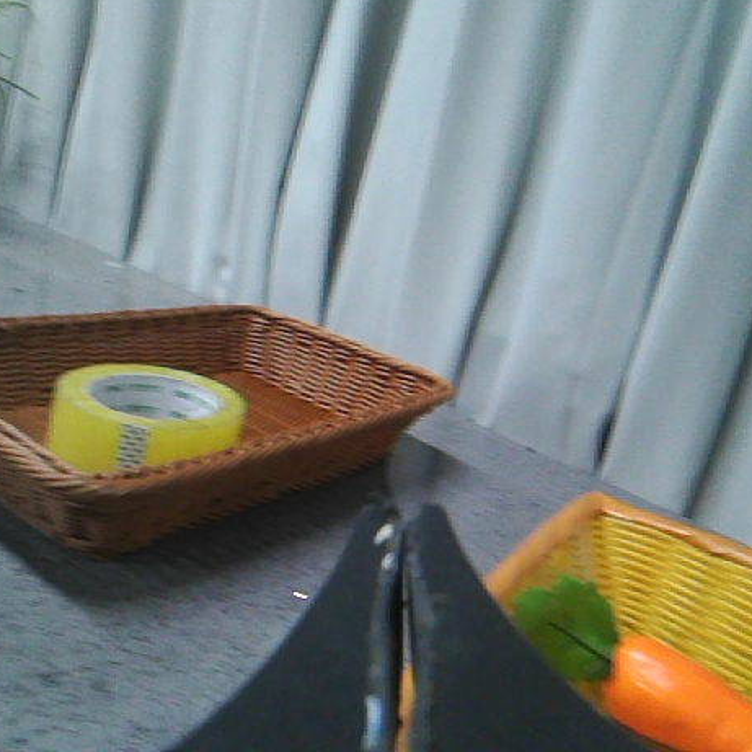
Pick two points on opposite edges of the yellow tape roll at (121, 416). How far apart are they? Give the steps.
Actual size ≈ 10.6 cm
Opposite edges: (51, 418), (243, 418)
Size in the image = 243 − 51 = 192 px
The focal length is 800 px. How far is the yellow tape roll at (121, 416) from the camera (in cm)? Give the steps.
Distance from the camera = focal length × actual size / size in the image = 800 × 10.6 / 192 = 44.2 cm
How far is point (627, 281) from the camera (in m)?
0.659
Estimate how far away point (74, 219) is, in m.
1.133
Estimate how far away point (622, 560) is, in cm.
46.5
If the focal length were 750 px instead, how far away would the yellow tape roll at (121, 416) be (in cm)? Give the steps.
Distance from the camera = focal length × actual size / size in the image = 750 × 10.6 / 192 = 41.4 cm
